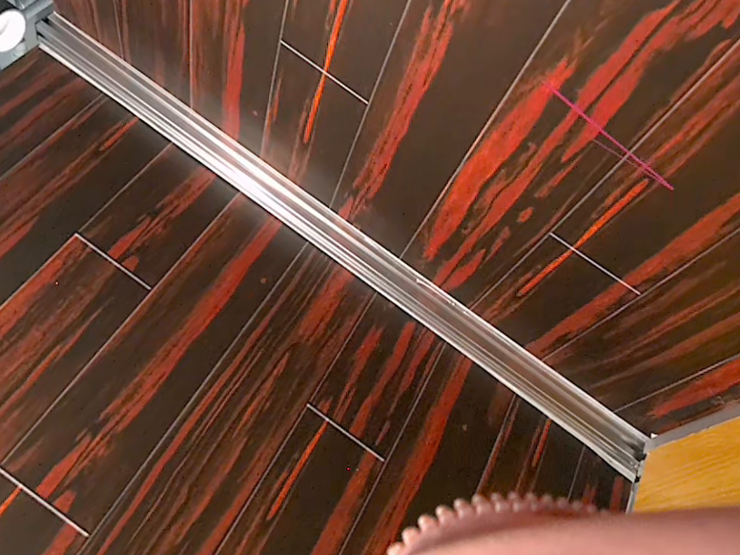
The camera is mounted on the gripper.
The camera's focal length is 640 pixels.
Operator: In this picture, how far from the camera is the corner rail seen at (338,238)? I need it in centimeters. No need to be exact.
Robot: 85 cm
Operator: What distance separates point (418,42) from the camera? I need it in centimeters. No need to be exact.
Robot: 57 cm
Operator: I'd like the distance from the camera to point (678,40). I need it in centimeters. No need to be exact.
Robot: 45 cm
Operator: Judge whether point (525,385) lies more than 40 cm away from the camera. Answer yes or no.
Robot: Yes
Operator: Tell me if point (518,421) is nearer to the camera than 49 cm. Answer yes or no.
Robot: No
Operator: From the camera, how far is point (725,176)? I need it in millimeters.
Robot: 512 mm
